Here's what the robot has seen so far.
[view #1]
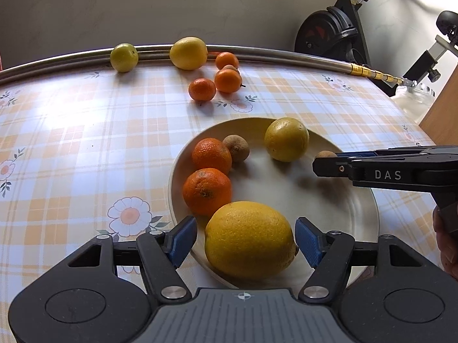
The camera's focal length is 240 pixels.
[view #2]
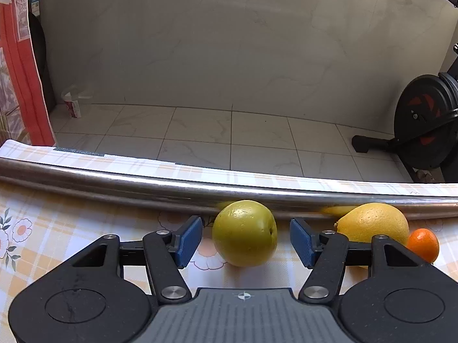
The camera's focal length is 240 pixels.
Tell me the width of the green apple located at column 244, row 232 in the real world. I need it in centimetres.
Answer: 4.5 cm
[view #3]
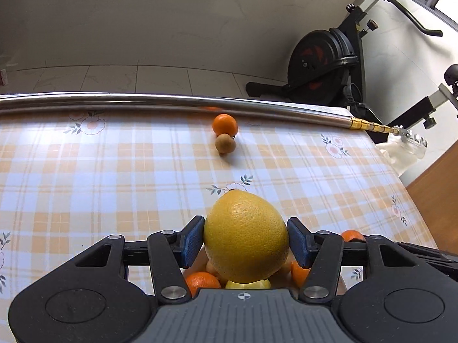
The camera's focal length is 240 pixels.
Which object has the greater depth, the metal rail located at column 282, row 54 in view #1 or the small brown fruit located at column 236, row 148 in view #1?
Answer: the metal rail
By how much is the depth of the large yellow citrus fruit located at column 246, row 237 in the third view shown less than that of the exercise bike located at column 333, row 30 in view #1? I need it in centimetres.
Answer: 93.4 cm
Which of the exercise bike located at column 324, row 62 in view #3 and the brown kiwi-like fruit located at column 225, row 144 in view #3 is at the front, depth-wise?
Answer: the brown kiwi-like fruit
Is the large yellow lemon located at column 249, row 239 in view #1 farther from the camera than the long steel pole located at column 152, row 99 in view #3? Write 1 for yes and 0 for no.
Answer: 0
